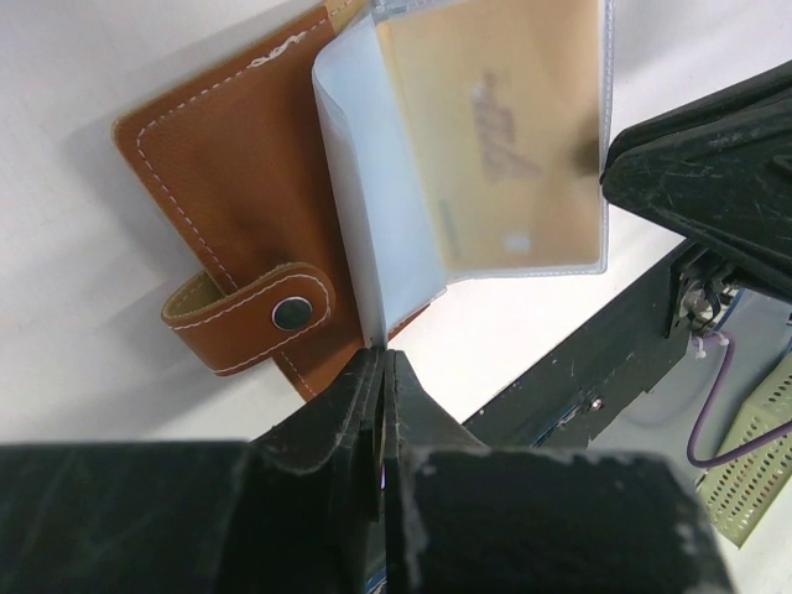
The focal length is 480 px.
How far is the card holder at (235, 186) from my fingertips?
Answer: 66 millimetres.
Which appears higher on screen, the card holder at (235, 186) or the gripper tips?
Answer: The card holder at (235, 186).
